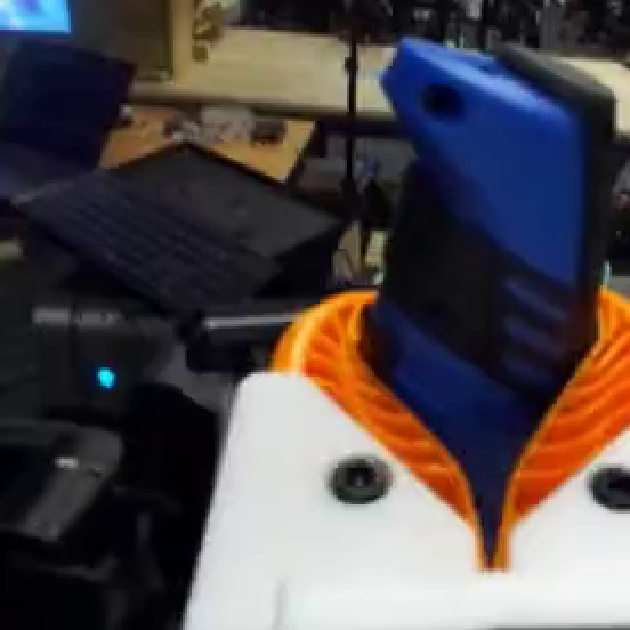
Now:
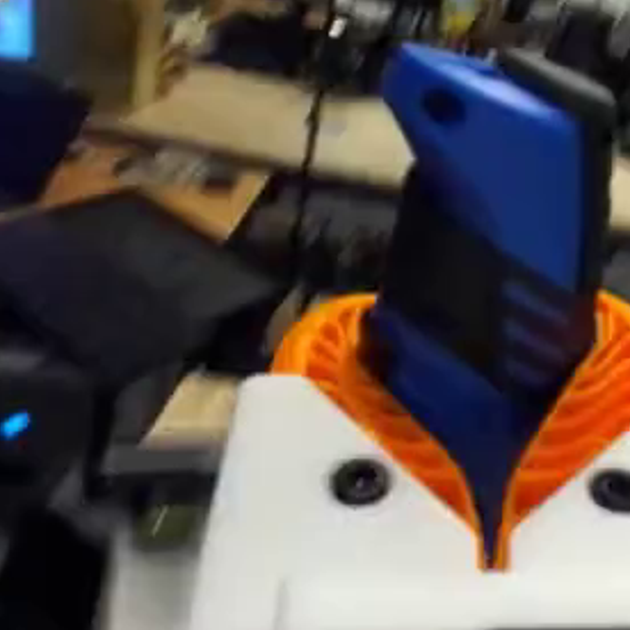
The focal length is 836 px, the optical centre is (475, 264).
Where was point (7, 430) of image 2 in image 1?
[101, 381]
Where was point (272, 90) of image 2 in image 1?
[307, 43]
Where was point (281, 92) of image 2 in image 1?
[316, 44]
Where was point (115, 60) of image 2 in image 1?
[151, 26]
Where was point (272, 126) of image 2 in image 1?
[311, 78]
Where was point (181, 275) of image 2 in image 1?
[242, 218]
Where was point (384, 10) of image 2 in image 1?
out of view
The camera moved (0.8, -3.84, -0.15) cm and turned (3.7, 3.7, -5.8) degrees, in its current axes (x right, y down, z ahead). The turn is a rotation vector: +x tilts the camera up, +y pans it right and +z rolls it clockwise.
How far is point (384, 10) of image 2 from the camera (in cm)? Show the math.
Same point in image 1: out of view, so can't triangulate
Depth ≈ 417.8 cm
